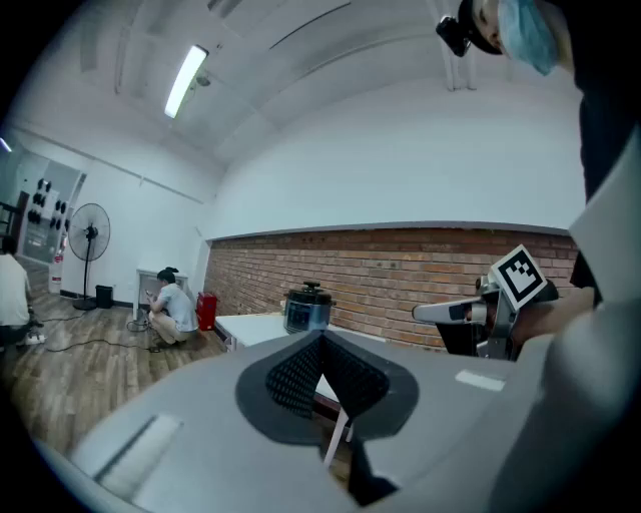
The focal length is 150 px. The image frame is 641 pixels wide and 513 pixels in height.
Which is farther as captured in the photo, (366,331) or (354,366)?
(366,331)

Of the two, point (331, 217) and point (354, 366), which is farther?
point (331, 217)

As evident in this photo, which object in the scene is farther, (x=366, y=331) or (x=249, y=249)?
(x=249, y=249)

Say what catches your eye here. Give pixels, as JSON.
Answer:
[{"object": "tube light", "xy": [186, 80]}]

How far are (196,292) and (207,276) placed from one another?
0.399 metres

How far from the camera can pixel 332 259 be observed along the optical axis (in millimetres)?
1116

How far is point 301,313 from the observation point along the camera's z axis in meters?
0.696

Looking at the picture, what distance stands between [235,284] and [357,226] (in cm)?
161.2

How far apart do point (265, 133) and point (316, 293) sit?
261.0 cm

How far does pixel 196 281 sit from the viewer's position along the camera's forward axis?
7.554ft

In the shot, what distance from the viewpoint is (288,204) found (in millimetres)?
1304

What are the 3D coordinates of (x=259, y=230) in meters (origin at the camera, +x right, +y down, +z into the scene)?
(-0.606, -0.258, 1.454)

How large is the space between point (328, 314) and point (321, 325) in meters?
0.075

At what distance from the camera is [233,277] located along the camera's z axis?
180.0cm

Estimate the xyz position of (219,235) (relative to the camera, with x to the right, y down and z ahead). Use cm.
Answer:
(-149.2, -30.6, 200.5)

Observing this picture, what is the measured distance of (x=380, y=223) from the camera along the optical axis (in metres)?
0.858

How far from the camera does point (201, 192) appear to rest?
234.1 centimetres

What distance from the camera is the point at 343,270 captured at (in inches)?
41.45
